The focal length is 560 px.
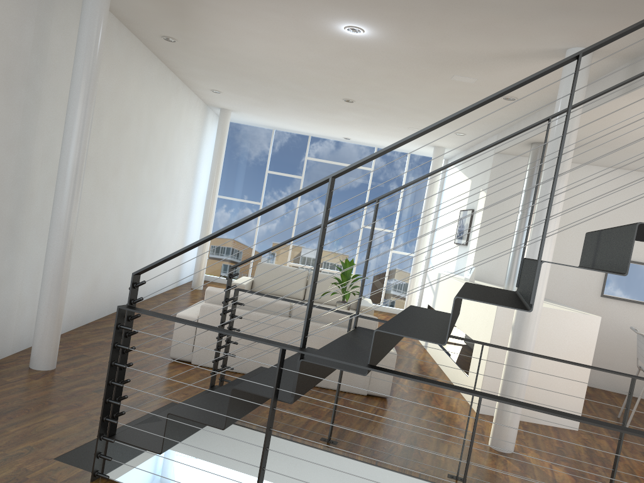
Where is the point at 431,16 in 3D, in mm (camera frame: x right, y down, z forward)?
(610, -1342, 3118)

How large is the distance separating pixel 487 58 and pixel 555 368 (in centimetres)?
222

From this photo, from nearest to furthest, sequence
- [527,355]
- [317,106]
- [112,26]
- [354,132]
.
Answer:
[527,355], [112,26], [317,106], [354,132]

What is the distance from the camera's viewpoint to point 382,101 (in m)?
5.34

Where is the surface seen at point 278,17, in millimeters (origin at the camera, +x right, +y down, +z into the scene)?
(-275, -1525, 3560)

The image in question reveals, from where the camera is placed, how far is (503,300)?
200 cm

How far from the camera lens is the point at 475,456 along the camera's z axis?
3178 millimetres

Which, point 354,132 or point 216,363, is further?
point 354,132

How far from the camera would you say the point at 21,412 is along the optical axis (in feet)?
8.91

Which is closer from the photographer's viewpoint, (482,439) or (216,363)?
(216,363)

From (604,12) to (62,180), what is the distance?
9.96ft

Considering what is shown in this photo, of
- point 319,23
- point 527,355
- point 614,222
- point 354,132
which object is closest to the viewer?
point 527,355

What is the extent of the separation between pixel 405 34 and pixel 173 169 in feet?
11.8

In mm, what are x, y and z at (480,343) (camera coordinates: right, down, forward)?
(791, 436, 2777)

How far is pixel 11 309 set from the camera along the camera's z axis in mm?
3427

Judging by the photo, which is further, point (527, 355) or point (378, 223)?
point (378, 223)

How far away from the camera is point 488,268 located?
233 inches

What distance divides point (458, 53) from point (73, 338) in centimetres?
339

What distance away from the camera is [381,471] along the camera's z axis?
112 inches

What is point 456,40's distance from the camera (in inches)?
135

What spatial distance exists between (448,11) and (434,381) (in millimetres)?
2115

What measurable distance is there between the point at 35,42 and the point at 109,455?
2.37 metres

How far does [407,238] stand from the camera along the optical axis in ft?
27.6
